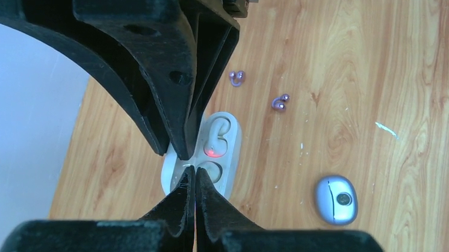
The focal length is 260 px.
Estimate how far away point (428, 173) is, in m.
0.31
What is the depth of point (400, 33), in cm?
35.6
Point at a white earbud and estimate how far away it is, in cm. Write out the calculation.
Position in the image: (215, 144)
Edges: (212, 157), (225, 118)
Size in pixels = sqrt((225 - 212)**2 + (157 - 118)**2) = 41 px
True size ~ 2.7 cm
Distance = focal length * true size / size in pixels = 260 * 2.7 / 41 = 17.1 cm
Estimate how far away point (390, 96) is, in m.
0.34
